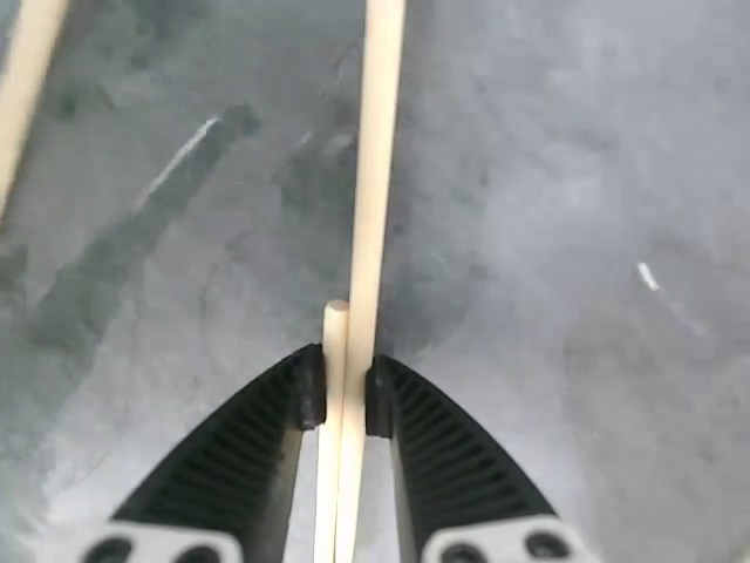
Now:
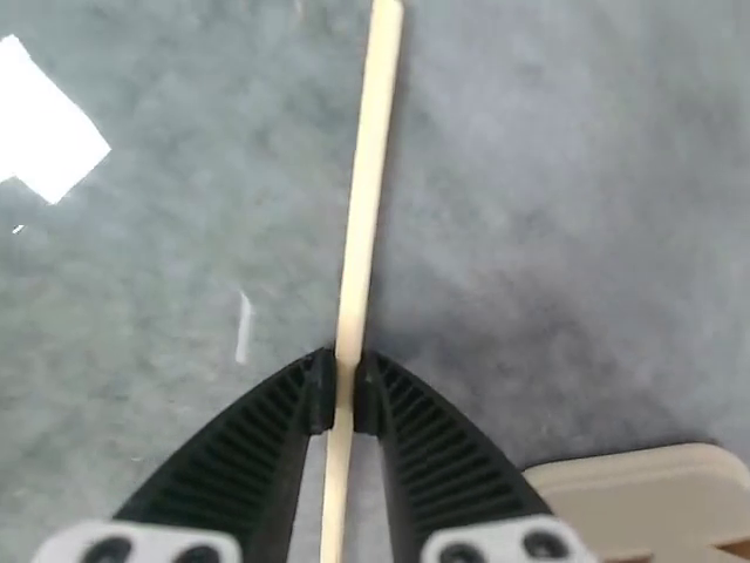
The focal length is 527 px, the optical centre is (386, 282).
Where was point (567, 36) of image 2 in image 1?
out of view
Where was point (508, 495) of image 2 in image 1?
on the gripper
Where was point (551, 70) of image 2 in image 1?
out of view
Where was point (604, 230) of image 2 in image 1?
out of view
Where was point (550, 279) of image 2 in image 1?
out of view
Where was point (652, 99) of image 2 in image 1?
out of view
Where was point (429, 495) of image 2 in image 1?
on the gripper
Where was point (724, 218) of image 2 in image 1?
out of view
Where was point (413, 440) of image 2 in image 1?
on the gripper
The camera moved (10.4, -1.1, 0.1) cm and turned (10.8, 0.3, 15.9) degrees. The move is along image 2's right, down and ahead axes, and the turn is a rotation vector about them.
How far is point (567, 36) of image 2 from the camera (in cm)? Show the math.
Match in image 1: out of view, so can't triangulate
Depth ≈ 10.3 cm
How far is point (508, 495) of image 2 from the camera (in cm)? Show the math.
Match in image 1: it moves with the camera, so can't triangulate
Depth ≈ 8.5 cm
